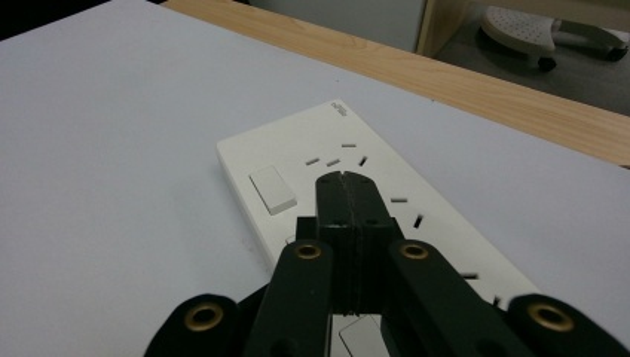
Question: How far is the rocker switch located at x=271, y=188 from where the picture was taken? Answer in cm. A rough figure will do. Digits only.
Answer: 16

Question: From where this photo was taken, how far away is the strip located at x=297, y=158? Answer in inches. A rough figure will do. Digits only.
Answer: 7

